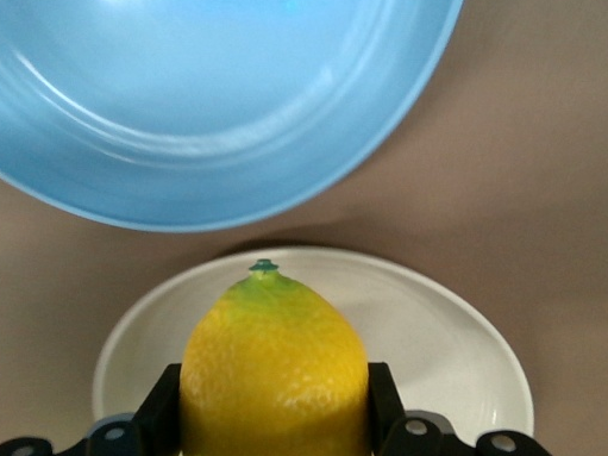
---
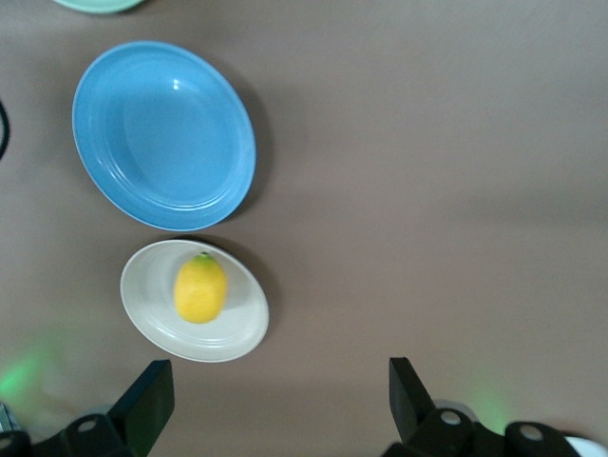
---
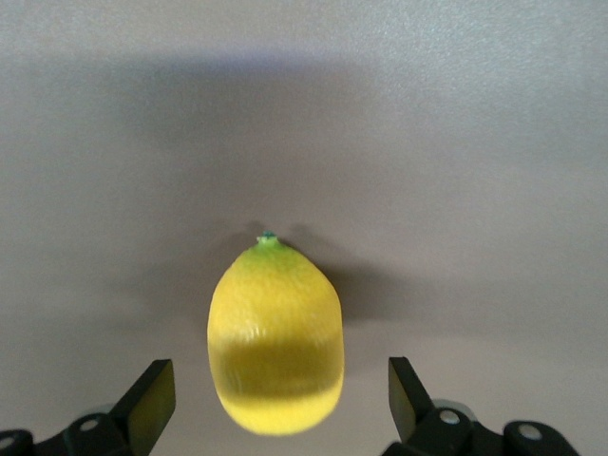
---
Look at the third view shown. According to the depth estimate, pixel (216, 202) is 18 centimeters from the camera.
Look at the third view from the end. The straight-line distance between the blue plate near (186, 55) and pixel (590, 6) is 14 centimeters.
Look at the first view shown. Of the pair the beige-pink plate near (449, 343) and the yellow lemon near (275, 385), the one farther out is the beige-pink plate.
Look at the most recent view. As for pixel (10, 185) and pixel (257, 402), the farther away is pixel (10, 185).
